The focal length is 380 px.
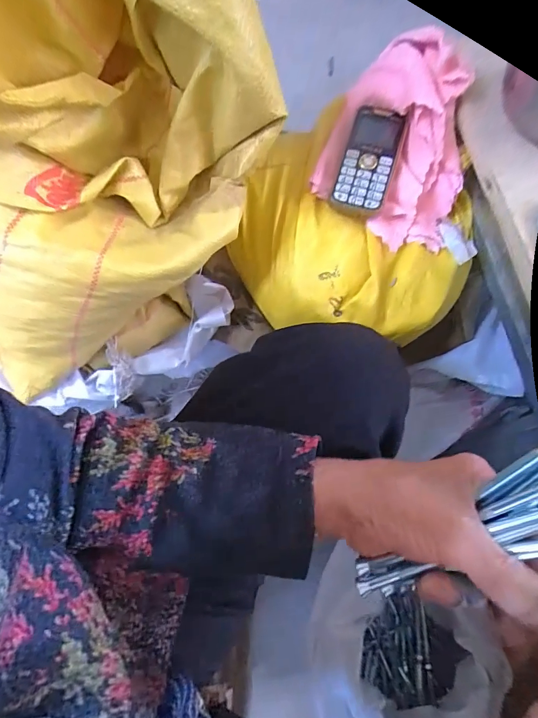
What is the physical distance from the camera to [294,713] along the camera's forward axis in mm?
596

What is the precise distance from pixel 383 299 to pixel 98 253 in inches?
11.23

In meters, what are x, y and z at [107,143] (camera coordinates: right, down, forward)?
(-0.154, -0.205, 0.363)

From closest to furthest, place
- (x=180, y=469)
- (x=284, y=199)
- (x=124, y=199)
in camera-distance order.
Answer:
1. (x=180, y=469)
2. (x=124, y=199)
3. (x=284, y=199)

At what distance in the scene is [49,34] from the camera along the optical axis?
28.7 cm

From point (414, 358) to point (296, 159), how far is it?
0.309 metres

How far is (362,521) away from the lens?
224mm

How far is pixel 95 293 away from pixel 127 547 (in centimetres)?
22.0

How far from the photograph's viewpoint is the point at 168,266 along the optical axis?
1.136 ft

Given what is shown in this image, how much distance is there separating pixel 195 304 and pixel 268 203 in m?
0.154

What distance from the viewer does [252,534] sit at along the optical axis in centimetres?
25.0

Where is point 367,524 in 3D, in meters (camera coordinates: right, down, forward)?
(0.057, 0.096, 0.223)

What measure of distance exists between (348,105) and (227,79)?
0.768 feet

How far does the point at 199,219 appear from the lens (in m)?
0.370

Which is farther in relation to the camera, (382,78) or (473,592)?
(382,78)

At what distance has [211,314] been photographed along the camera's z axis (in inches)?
18.46

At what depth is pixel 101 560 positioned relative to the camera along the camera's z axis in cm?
26.6

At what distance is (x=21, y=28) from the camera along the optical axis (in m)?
0.282

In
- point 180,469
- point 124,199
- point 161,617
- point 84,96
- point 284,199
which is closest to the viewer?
point 180,469

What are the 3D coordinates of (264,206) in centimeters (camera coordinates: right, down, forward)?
(-0.5, -18.3, 45.8)

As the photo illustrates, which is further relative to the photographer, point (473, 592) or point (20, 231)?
point (20, 231)

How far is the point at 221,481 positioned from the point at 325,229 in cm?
29.7

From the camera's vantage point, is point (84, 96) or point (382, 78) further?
point (382, 78)
